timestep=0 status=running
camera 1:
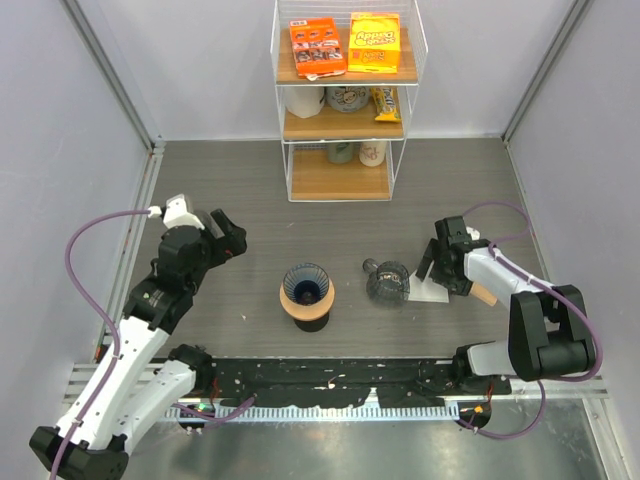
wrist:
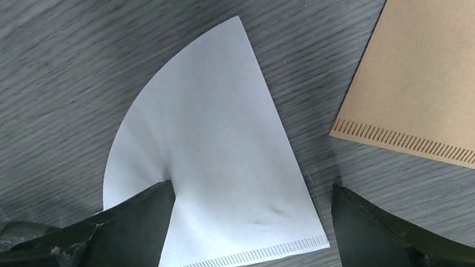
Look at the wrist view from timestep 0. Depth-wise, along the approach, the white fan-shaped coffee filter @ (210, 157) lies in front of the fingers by 0.009 m.
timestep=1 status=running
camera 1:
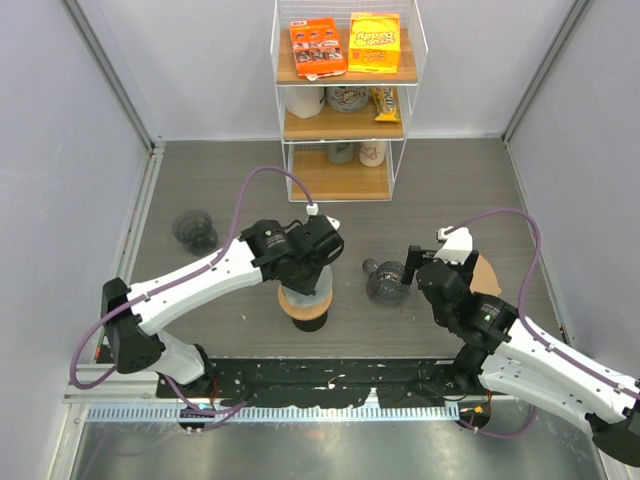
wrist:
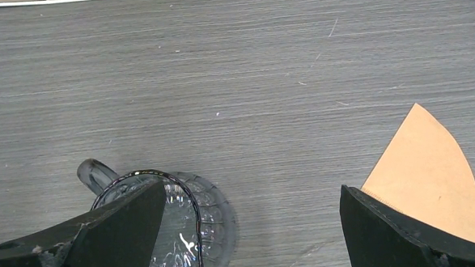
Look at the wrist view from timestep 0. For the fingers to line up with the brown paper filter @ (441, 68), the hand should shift 0.074 m right.
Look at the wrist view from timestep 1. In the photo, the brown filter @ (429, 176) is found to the right of the gripper.
